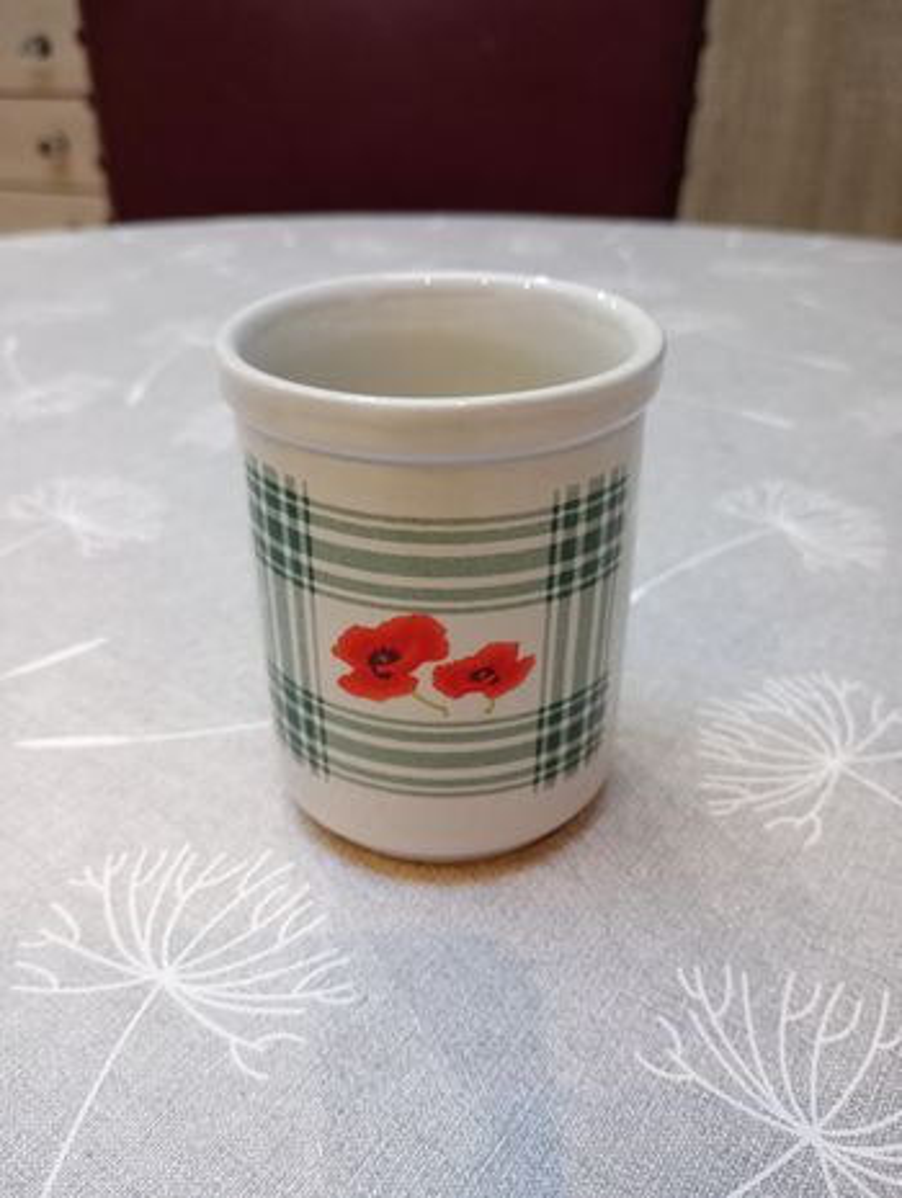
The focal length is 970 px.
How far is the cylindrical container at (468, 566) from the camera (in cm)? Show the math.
Edges: (441, 273), (441, 863)
True size ≈ 12.8 cm
Size in pixels = 863 - 273 = 590 px
Distance from the camera = focal length * true size / size in pixels = 970 * 12.8 / 590 = 21.0 cm
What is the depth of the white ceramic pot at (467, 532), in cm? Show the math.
Edges: (442, 274), (442, 862)
True size ≈ 12.8 cm
Size in pixels = 862 - 274 = 588 px
Distance from the camera = focal length * true size / size in pixels = 970 * 12.8 / 588 = 21.1 cm
